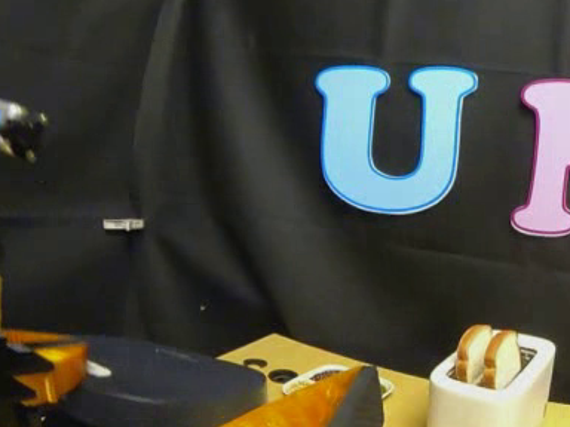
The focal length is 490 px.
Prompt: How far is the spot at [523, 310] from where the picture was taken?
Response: 77.9 centimeters

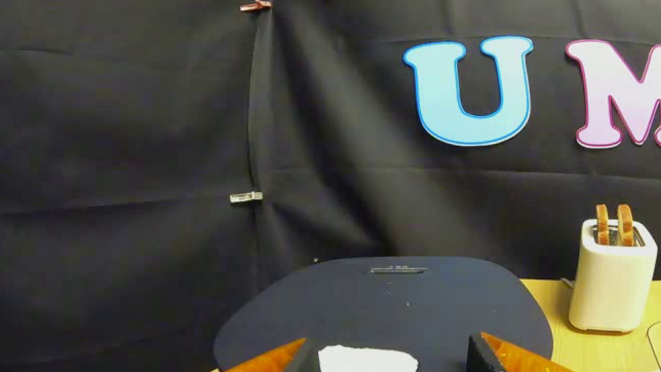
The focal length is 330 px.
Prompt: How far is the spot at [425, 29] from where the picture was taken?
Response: 75.6 centimeters

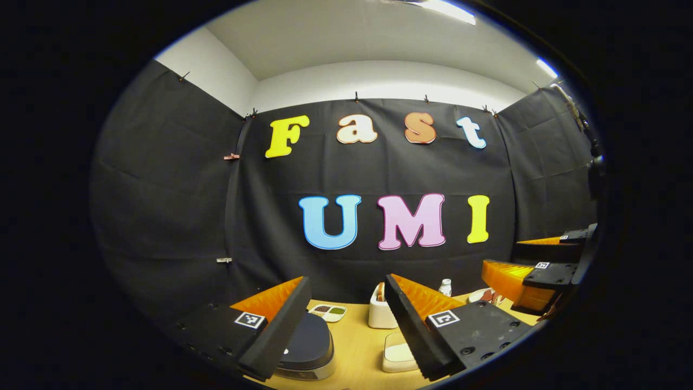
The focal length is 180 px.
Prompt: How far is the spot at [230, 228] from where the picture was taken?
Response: 89.6 centimeters

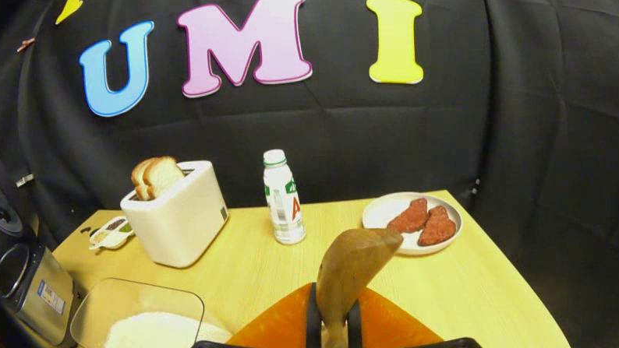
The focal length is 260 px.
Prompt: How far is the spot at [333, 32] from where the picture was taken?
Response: 56.8 centimeters

